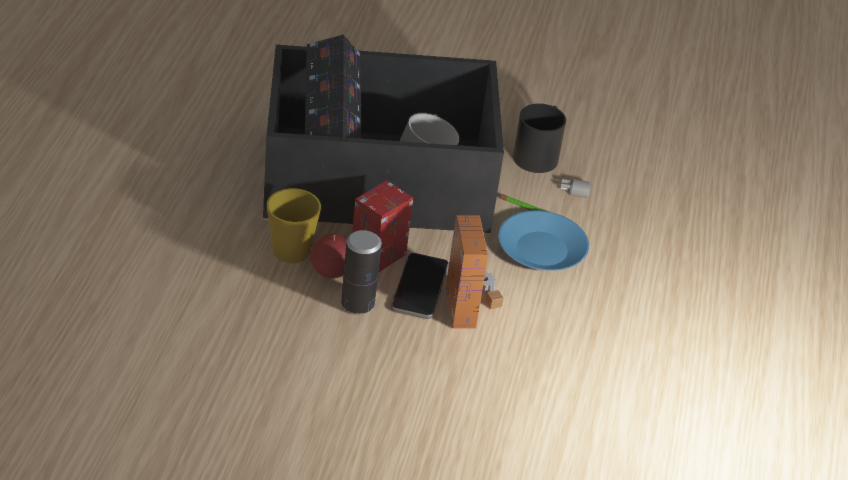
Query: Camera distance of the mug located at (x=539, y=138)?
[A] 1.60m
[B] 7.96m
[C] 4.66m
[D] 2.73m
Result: [D]
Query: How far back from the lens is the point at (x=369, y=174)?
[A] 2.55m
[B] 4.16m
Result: [A]
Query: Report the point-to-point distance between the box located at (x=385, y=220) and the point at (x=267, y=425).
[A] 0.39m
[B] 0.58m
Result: [A]
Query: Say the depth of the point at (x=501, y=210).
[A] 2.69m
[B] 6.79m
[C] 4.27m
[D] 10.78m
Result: [A]
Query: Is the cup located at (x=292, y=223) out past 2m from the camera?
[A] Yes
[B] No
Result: [A]
